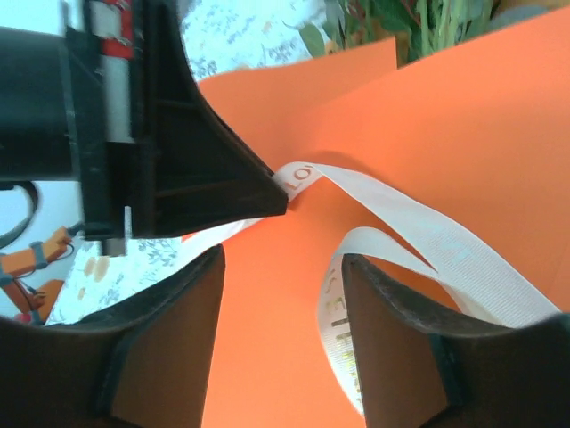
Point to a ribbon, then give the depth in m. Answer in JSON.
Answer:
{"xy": [343, 330], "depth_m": 0.160}

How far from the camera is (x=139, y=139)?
12.9 cm

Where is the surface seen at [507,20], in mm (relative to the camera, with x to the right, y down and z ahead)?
(115, -100, 181)

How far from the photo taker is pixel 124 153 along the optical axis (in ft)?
0.433

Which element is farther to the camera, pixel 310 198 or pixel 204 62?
pixel 204 62

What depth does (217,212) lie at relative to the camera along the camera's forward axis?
18.1 centimetres

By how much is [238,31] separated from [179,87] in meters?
0.352

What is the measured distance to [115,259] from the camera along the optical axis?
452 millimetres

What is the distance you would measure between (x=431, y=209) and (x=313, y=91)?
0.417 ft

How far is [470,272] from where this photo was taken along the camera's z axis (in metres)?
0.125

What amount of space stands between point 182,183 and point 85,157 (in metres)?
0.045

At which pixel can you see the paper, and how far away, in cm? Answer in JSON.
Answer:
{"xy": [464, 116], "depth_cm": 15.2}

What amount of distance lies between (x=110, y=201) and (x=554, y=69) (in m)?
0.183

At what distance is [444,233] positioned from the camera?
5.41 inches

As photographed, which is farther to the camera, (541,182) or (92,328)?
(541,182)

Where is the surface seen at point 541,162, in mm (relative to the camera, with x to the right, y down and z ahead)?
(100, -19, 135)

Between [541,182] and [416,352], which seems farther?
[541,182]

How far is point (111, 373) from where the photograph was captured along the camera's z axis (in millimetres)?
56

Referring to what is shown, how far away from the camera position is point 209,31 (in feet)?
1.618
